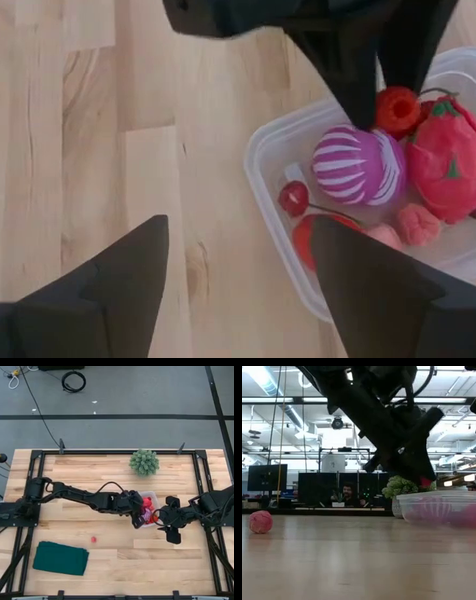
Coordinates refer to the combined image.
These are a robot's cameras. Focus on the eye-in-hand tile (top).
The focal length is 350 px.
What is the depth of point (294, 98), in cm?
27.1
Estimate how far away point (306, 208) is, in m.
0.243
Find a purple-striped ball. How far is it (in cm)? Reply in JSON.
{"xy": [359, 166], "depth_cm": 20.7}
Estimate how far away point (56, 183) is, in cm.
26.9
